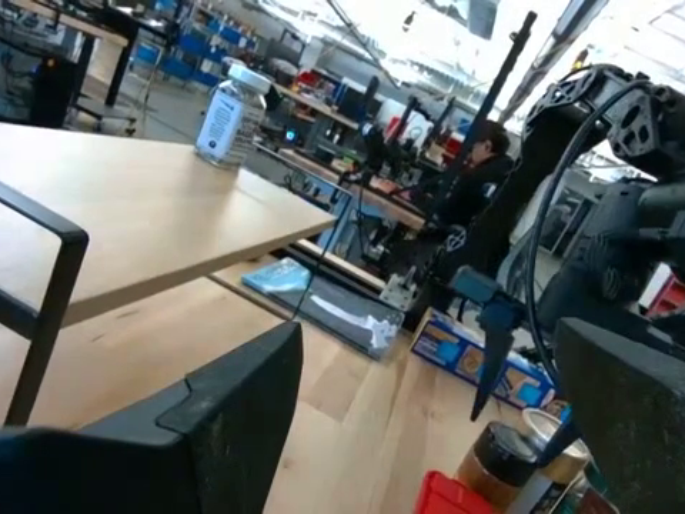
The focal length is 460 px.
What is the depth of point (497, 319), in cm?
32.9
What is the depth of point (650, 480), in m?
0.073
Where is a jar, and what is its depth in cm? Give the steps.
Pixel: (224, 144)
Edge pixels: (218, 164), (251, 70)
Apparent span = sqrt((251 - 218)**2 + (164 - 70)**2) = 100 px
True span ~ 10.6 cm
Distance = focal length * true span / apparent span = 460 * 10.6 / 100 = 48.8 cm
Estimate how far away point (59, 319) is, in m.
0.169
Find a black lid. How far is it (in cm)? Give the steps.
Pixel: (503, 450)
Edge pixels: (479, 436), (533, 471)
Apparent span = sqrt((533 - 479)**2 + (471 - 436)**2) = 64 px
True span ~ 4.3 cm
Distance = focal length * true span / apparent span = 460 * 4.3 / 64 = 30.9 cm
